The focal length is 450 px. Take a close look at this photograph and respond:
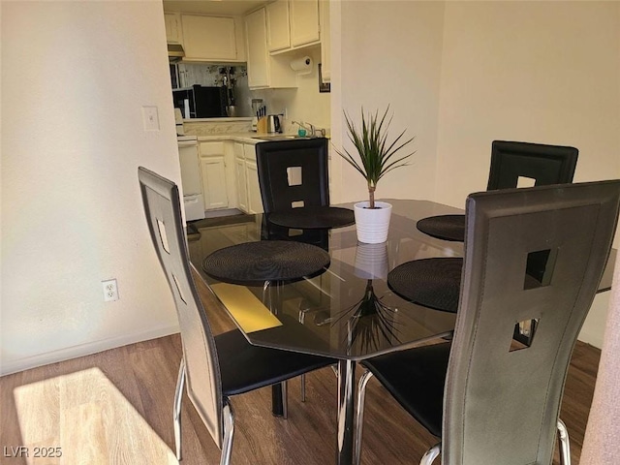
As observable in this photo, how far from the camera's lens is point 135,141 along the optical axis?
2.21m

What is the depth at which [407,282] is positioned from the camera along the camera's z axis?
124 cm

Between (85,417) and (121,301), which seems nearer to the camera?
(85,417)

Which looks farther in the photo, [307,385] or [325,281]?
[307,385]

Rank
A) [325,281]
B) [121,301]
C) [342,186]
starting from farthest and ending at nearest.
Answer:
[342,186]
[121,301]
[325,281]

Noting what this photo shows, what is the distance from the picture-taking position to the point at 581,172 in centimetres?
223

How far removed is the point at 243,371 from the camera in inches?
52.6

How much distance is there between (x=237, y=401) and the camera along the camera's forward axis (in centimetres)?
195

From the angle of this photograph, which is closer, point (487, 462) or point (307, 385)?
point (487, 462)

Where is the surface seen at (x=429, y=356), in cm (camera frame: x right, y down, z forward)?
(37, 38, 139)

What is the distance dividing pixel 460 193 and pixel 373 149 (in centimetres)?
173

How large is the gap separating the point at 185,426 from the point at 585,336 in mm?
1998

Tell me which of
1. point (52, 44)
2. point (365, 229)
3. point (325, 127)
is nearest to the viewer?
point (365, 229)

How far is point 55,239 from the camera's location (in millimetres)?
2152

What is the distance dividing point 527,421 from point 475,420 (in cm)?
16

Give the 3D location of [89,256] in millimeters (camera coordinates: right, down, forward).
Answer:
(-1090, 117, 2240)

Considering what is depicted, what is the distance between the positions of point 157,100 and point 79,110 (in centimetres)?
35

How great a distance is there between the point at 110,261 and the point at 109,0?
47.9 inches

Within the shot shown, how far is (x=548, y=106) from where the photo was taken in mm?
2352

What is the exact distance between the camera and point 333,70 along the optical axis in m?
2.76

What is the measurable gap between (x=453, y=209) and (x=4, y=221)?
2025 mm

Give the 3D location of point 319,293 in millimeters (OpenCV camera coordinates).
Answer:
(25, 162, 1214)

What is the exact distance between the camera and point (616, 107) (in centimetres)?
204
